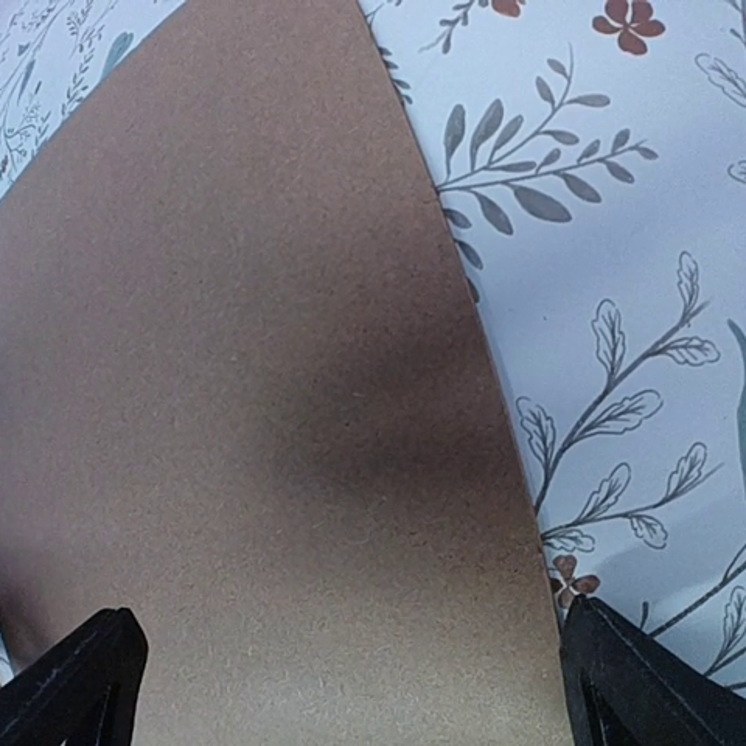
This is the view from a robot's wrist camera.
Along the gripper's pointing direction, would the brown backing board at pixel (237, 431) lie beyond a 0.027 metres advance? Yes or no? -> Yes
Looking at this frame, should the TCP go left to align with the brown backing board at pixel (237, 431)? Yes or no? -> Yes
